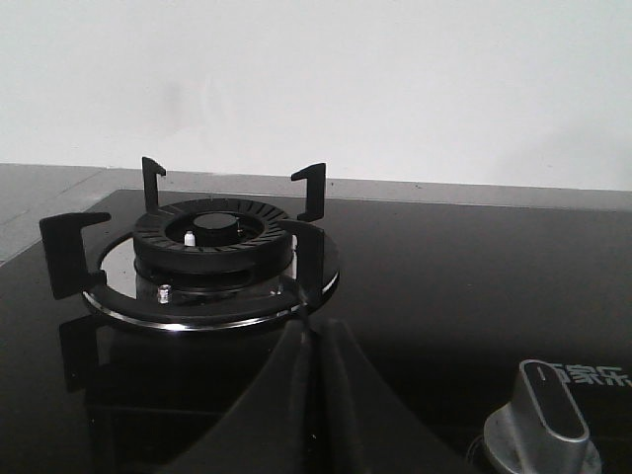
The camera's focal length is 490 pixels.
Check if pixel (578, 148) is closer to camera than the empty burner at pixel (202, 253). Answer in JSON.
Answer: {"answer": false}
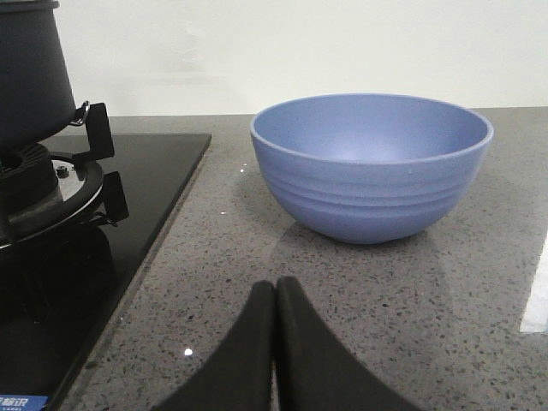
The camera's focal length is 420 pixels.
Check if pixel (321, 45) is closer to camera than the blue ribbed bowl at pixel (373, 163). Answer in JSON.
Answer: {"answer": false}
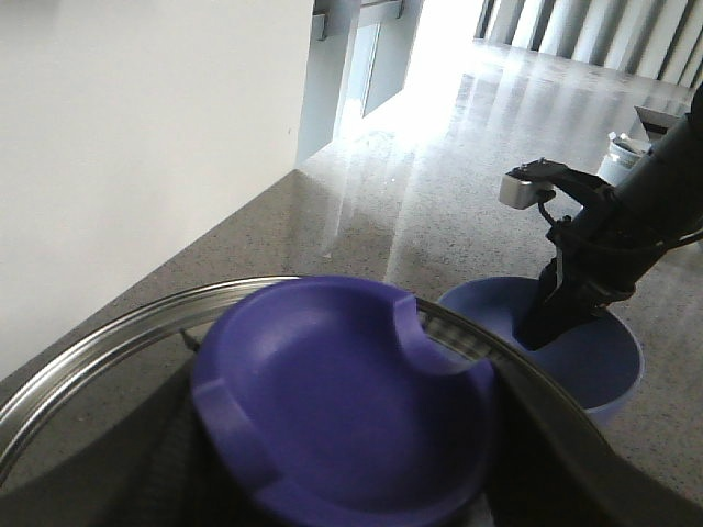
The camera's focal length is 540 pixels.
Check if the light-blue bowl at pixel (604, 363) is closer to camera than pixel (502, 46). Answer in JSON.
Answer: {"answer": true}
